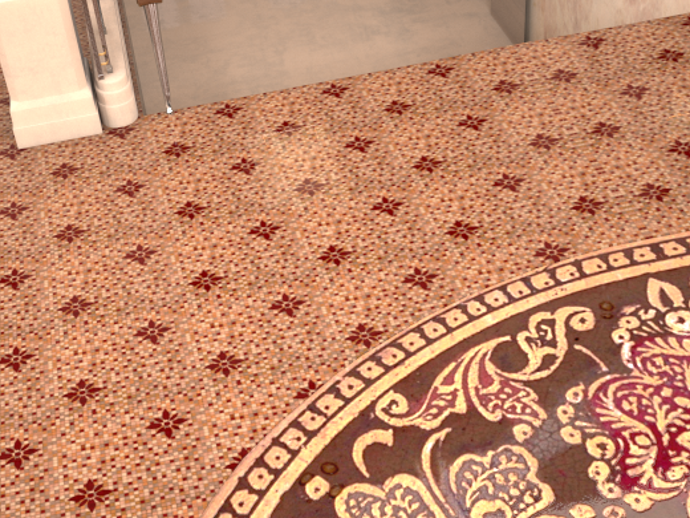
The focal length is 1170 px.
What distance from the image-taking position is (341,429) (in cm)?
427

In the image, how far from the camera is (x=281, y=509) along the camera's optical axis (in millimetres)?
3996

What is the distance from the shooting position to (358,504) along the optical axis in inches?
157

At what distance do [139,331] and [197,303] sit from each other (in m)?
0.28

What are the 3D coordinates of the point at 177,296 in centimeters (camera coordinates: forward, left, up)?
(493, 71, -16)

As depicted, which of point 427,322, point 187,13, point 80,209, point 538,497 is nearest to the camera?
point 538,497

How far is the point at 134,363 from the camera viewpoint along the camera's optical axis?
462cm

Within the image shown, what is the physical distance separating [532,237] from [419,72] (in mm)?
1522

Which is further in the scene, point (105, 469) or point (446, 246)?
point (446, 246)

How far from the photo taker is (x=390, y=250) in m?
5.08

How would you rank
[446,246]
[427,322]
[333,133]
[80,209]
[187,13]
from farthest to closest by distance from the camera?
[187,13], [333,133], [80,209], [446,246], [427,322]

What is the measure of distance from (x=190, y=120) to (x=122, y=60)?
478mm

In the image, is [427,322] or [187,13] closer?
[427,322]

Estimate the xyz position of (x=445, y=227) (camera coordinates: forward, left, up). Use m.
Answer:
(5.18, -0.43, 0.13)

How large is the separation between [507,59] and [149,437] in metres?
3.07

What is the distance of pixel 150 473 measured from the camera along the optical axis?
13.6ft

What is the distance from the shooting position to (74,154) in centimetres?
587

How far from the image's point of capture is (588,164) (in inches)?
216

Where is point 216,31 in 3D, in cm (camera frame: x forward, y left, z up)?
(1329, 146, 257)

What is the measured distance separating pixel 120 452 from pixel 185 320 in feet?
2.43

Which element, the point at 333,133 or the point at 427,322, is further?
the point at 333,133

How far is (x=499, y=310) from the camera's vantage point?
187 inches

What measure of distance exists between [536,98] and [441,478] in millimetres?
2528
